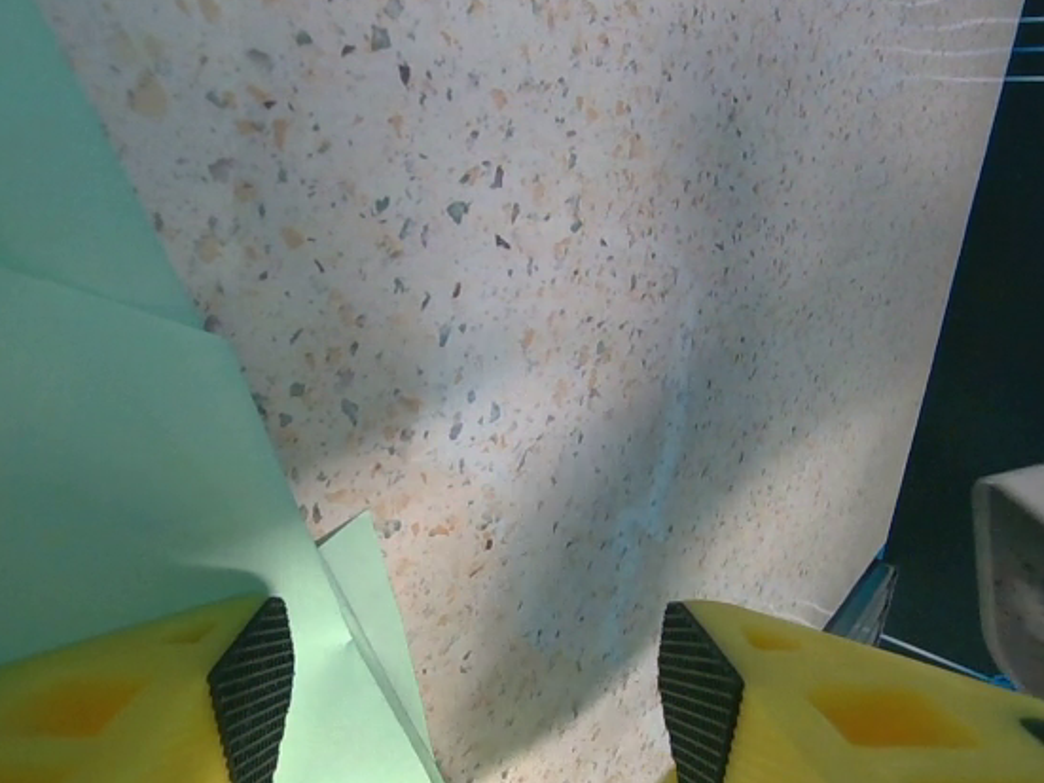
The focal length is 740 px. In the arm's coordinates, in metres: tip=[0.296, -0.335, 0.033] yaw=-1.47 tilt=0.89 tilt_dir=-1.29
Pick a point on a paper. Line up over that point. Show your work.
Paper: pixel (31, 478)
Spot straight below the gripper: (350, 562)
Offset right in the picture ≈ -0.038 m
Offset up in the picture ≈ 0.029 m
Picture right, in the arm's axes = (cos(yaw), sin(yaw)) = (cos(-1.47), sin(-1.47)) = (0.101, -0.995)
Picture up, in the arm's axes = (-sin(yaw), cos(yaw)) = (0.995, 0.101)
Move = offset right * picture right + offset up * picture up = -0.038 * (0.101, -0.995) + 0.029 * (0.995, 0.101) = (0.025, 0.041) m
Goal = tip + move = (0.296, -0.335) + (0.025, 0.041) = (0.321, -0.294) m
Length of the move = sqrt(0.025^2 + 0.041^2) = 0.048 m
Lined up already (within 0.02 m)? 0.048 >= 0.02, so no
